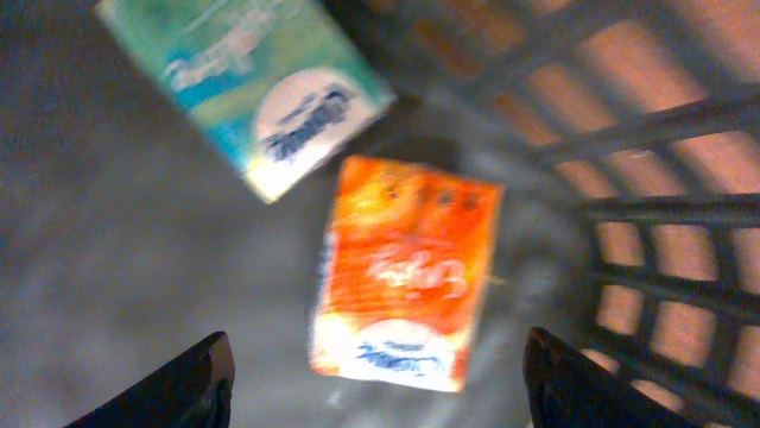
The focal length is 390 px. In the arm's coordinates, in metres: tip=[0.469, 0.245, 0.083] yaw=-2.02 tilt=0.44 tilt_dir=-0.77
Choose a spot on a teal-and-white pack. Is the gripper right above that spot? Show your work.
Teal-and-white pack: pixel (244, 83)
Going straight down, the gripper lands at: (363, 313)
Gap right in the picture ~ -0.036 m
Gap up in the picture ~ 0.070 m
Picture right, in the arm's axes = (cos(yaw), sin(yaw)) = (cos(-2.02), sin(-2.02)) = (-0.434, -0.901)
Picture up, in the arm's axes = (-sin(yaw), cos(yaw)) = (0.901, -0.434)
Move = gap right * picture right + gap up * picture up = -0.036 * (-0.434, -0.901) + 0.070 * (0.901, -0.434) = (0.079, 0.002) m
New position = tip + move = (0.469, 0.245) + (0.079, 0.002) = (0.548, 0.247) m
Length of the move = sqrt(0.079**2 + 0.002**2) = 0.079 m
Lined up (within 0.02 m)? 0.079 >= 0.02, so no
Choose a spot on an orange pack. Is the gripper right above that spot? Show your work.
Orange pack: pixel (404, 274)
Going straight down, the gripper lands at: (363, 313)
Gap right in the picture ~ 0.013 m
Gap up in the picture ~ 0.013 m
Picture right, in the arm's axes = (cos(yaw), sin(yaw)) = (cos(-2.02), sin(-2.02)) = (-0.434, -0.901)
Picture up, in the arm's axes = (-sin(yaw), cos(yaw)) = (0.901, -0.434)
Move = gap right * picture right + gap up * picture up = 0.013 * (-0.434, -0.901) + 0.013 * (0.901, -0.434) = (0.006, -0.017) m
New position = tip + move = (0.469, 0.245) + (0.006, -0.017) = (0.475, 0.228) m
Length of the move = sqrt(0.006**2 + (-0.017)**2) = 0.018 m
Lined up (within 0.02 m)? 0.018 < 0.02, so yes
